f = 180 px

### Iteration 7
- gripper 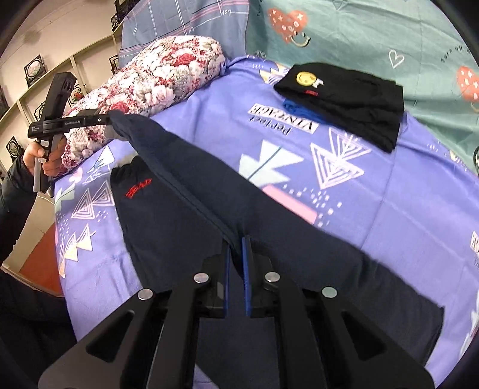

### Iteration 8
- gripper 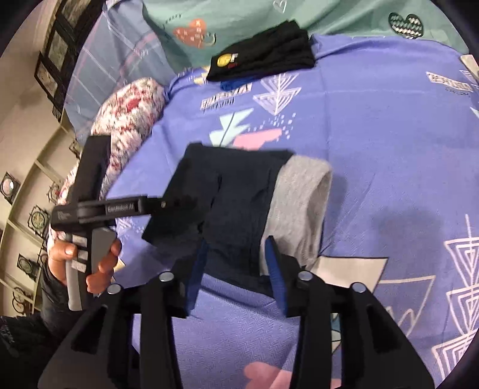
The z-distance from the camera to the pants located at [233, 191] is 177 millimeters.
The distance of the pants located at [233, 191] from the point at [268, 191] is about 41 millimeters.
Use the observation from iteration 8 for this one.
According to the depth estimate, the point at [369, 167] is 176 millimeters from the camera.
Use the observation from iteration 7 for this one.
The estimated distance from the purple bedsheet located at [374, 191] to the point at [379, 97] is 186 millimeters.
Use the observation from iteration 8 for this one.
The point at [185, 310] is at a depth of 63 millimeters.
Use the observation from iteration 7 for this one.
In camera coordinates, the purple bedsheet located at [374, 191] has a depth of 232 millimeters.
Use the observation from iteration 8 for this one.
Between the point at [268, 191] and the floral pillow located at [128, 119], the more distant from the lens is the floral pillow located at [128, 119].
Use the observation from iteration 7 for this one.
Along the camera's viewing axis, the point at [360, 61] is 306 millimeters out.
